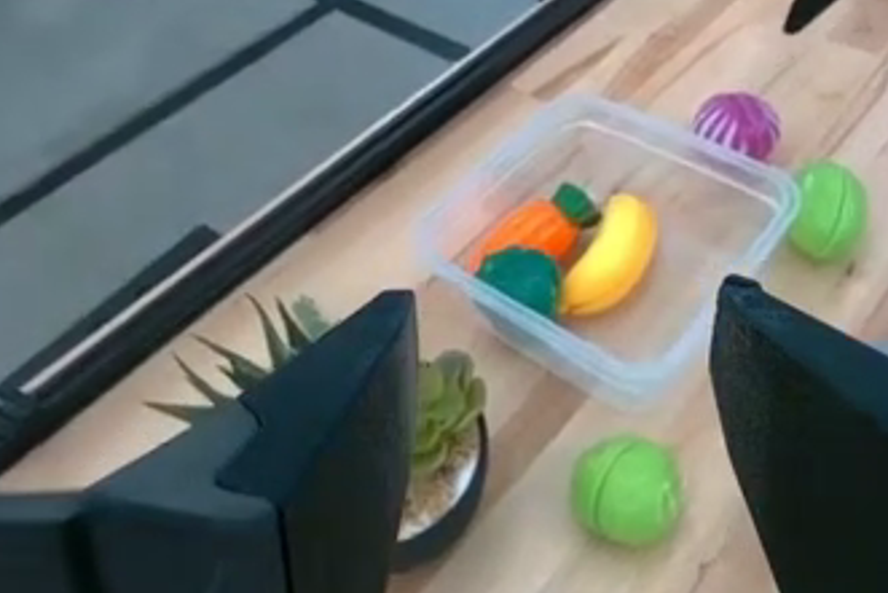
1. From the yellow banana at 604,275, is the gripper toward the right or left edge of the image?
Left
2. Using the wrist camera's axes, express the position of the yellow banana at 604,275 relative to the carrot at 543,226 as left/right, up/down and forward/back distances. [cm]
3.4 cm to the right / 2.7 cm down / 1.8 cm back
